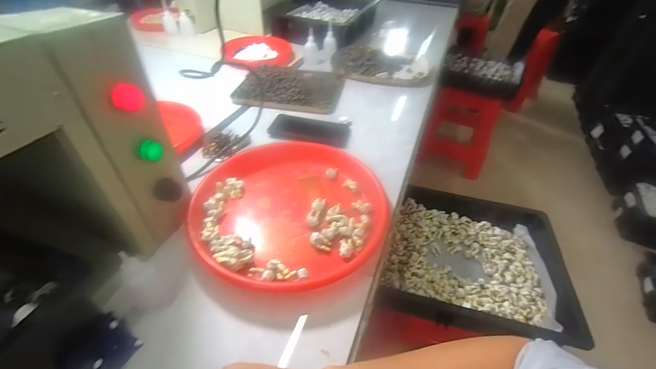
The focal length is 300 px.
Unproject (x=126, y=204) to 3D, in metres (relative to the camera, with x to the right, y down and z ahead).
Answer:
(-0.240, 0.024, 0.353)

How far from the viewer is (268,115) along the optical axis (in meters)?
0.686

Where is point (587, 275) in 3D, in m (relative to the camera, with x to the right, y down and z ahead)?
(1.313, 0.460, 1.497)

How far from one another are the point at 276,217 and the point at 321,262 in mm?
111

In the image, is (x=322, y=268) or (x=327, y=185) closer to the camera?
(x=322, y=268)

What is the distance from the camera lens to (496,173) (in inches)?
73.33

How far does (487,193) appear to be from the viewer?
1.846 m

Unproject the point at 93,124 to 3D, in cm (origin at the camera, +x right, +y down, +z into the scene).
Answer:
(-22.9, -5.8, 28.9)

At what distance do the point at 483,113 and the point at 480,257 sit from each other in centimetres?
124.3

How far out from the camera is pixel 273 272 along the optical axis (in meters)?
0.382

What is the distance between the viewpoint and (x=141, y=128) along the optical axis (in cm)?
33.9

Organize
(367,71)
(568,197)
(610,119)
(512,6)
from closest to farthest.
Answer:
(367,71), (568,197), (512,6), (610,119)

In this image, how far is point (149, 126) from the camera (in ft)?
1.138

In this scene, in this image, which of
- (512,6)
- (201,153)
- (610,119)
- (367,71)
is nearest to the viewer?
(201,153)

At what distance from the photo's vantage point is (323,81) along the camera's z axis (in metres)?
0.797

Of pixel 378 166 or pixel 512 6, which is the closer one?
pixel 378 166

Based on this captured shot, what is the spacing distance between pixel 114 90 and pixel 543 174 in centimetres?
206.8

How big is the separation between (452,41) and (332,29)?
1.345 m

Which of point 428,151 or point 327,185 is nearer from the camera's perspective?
point 327,185

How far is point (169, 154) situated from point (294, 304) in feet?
0.835

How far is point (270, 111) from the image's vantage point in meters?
0.696

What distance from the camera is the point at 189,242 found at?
0.390 meters

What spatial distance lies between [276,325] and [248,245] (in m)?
0.115
